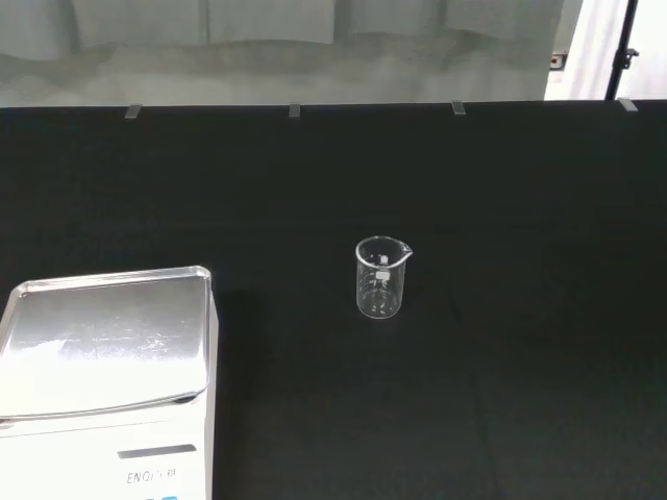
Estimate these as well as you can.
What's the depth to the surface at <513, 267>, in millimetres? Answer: 754 mm.
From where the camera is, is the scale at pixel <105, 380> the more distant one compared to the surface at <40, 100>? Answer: Nope.
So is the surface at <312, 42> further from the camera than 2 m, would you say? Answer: Nope.
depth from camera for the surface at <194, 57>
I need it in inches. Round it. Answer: 49 in.
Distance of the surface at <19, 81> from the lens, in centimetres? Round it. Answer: 132 cm.
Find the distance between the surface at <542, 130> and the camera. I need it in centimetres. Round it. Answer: 100 cm.
